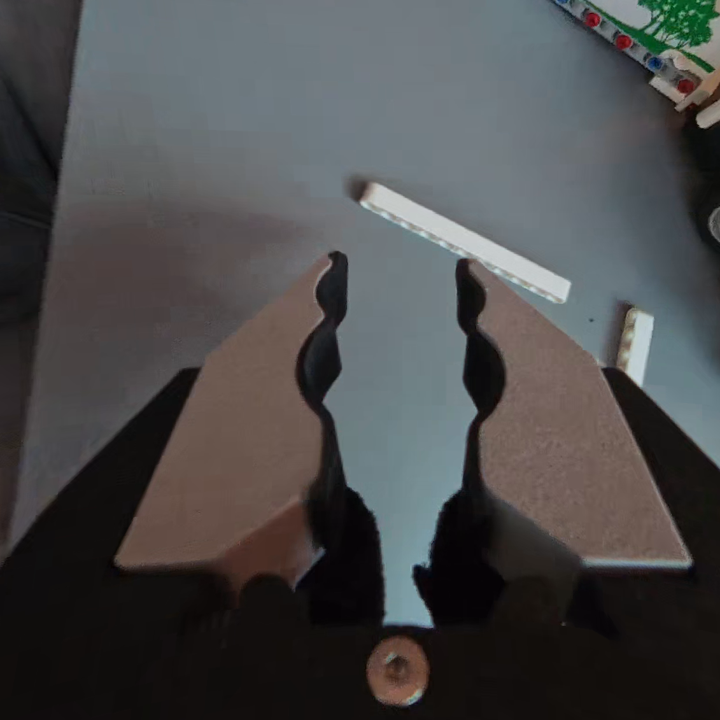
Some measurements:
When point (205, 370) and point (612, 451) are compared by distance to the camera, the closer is point (612, 451).
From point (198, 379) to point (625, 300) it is 177 mm.
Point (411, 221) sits 183 mm from the camera.
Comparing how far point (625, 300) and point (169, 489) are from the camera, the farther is point (625, 300).
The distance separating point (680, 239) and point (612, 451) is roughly 178 mm.
